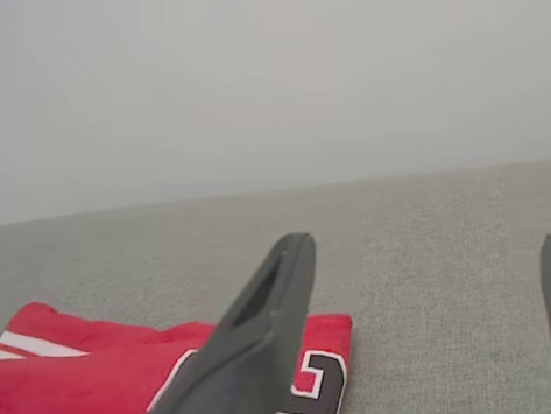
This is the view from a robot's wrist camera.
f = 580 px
Estimate the real-world distance between the spot at pixel (470, 262) and the spot at pixel (439, 201). Use centimetres. Answer in JSON.
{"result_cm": 9.4}
Which sits closer to the camera, the spot at pixel (439, 392) or the spot at pixel (470, 262), in this frame? Answer in JSON.
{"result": "spot at pixel (439, 392)"}
Would the spot at pixel (439, 201) be farther from the viewpoint than the spot at pixel (134, 51)? Answer in JSON.
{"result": false}
Say the depth of the spot at pixel (365, 224). Use centimetres. Answer in JSON.
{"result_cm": 42.3}
What distance separates the spot at pixel (233, 246) from the spot at pixel (134, 51) (centimetres)? Answer in JSON.
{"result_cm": 46.4}
